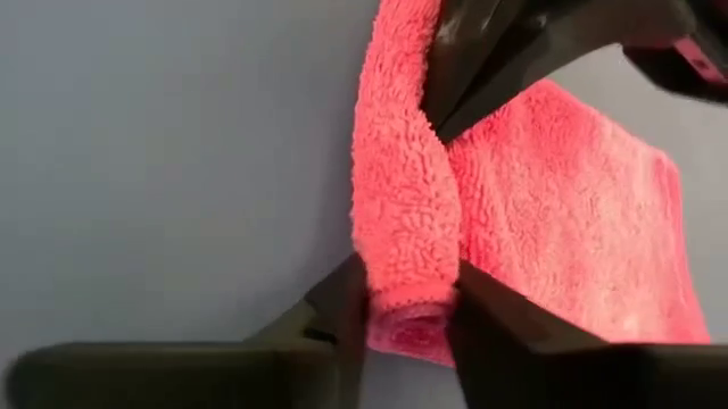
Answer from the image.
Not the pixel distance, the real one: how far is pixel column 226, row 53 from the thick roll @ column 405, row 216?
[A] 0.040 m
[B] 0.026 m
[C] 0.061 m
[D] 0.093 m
[D]
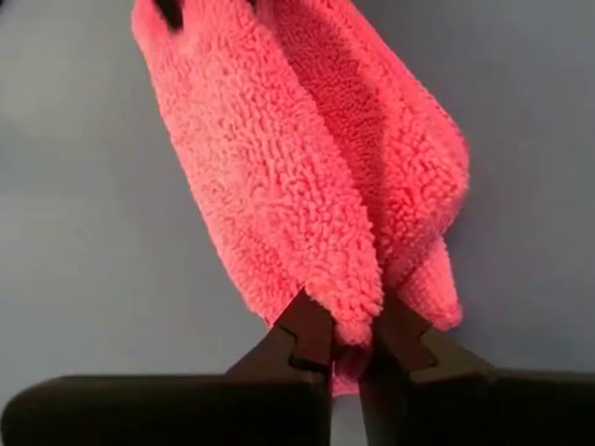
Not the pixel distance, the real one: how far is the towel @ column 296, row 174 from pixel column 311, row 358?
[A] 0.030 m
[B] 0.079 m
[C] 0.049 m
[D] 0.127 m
[C]
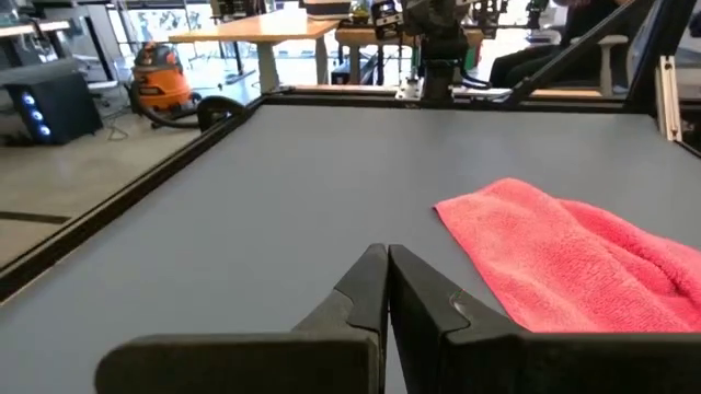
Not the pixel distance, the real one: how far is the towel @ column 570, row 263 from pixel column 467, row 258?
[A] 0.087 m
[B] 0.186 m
[A]
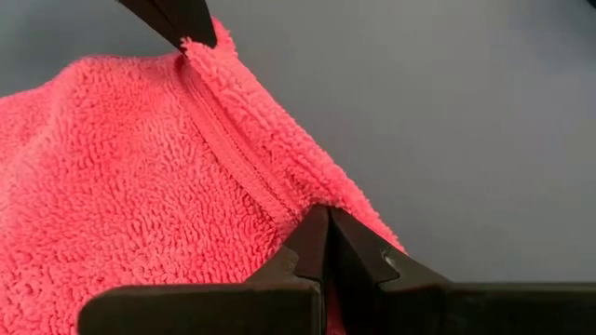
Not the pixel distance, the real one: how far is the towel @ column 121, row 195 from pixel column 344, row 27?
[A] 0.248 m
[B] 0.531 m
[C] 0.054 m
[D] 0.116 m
[D]
